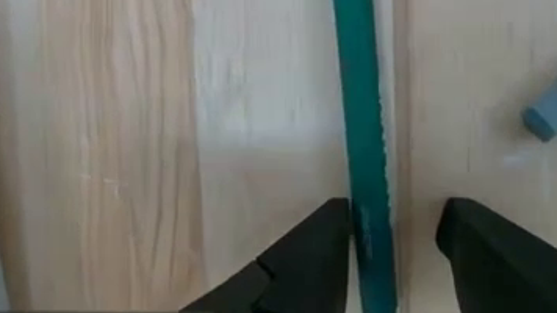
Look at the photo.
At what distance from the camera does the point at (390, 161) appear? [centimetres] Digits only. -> 9.3
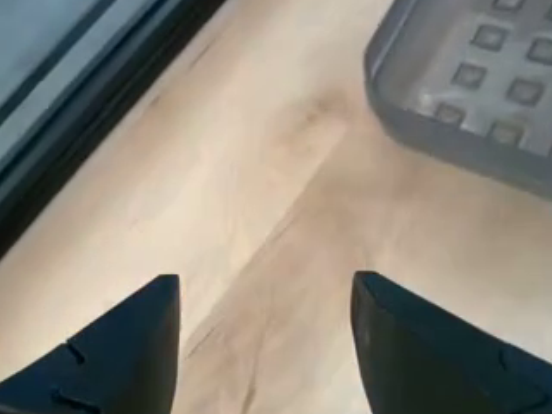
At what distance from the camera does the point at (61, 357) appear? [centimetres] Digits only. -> 6.9
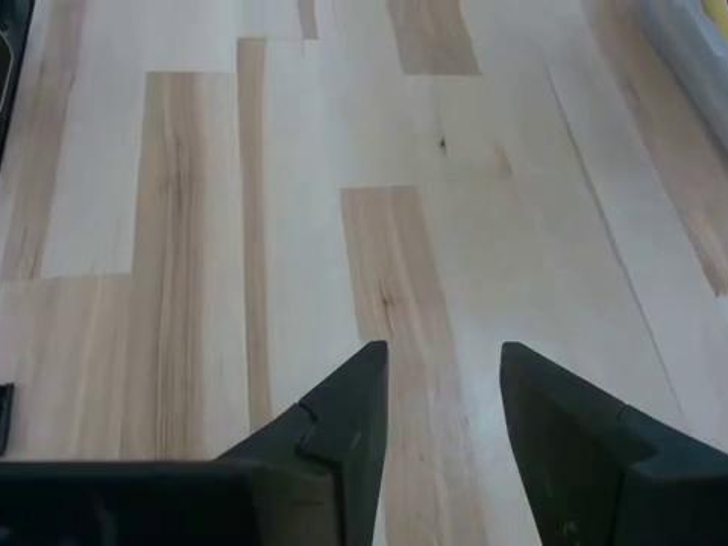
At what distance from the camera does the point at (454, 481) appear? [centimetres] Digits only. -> 18.0
